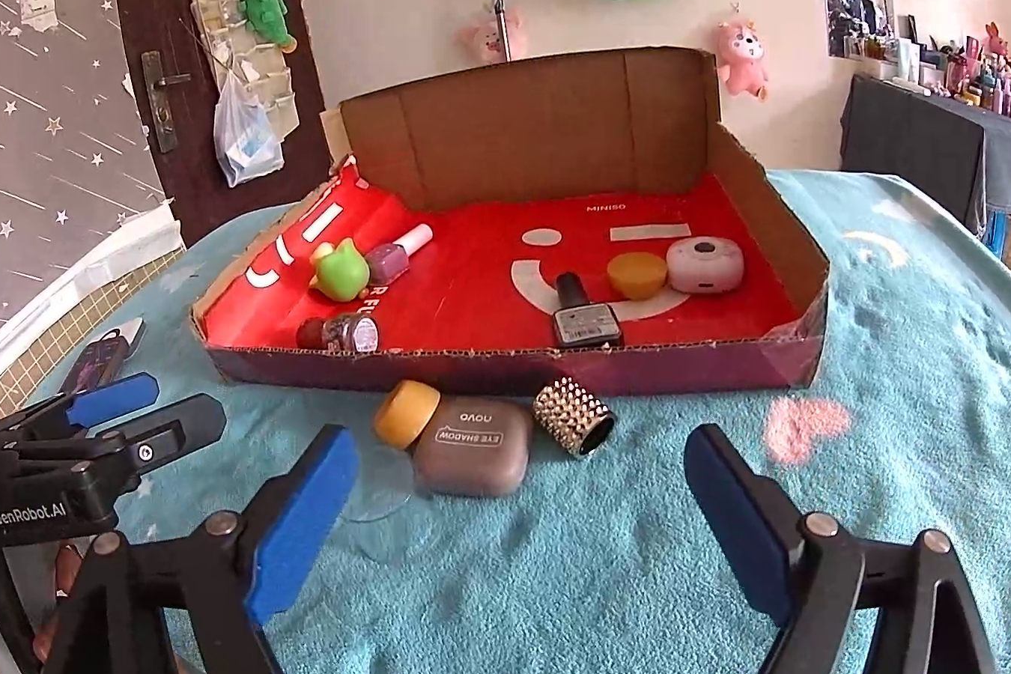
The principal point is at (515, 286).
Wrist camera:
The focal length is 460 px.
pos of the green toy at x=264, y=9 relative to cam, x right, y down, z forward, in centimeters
(-70.7, -82.3, 93.9)

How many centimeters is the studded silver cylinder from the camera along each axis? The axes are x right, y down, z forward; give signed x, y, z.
(2.1, 4.5, 18.8)

